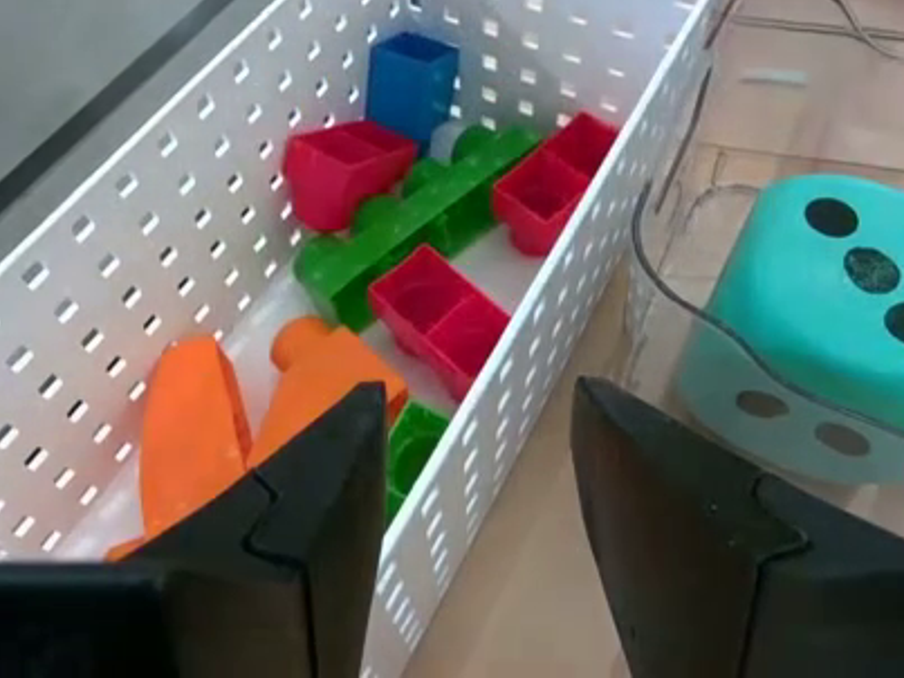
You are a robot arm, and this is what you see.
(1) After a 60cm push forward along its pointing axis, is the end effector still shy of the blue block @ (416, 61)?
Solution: no
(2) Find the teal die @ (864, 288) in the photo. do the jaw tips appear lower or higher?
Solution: lower
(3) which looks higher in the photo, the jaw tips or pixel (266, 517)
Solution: the jaw tips
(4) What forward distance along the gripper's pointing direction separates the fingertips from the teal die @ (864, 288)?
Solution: 11.7cm
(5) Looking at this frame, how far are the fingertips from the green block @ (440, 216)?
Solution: 21.8cm
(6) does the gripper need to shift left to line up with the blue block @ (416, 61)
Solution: yes
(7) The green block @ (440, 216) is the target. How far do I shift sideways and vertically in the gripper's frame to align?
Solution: left 0.1cm and down 2.8cm
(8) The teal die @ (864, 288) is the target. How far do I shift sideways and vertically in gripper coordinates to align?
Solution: right 13.0cm and down 2.4cm
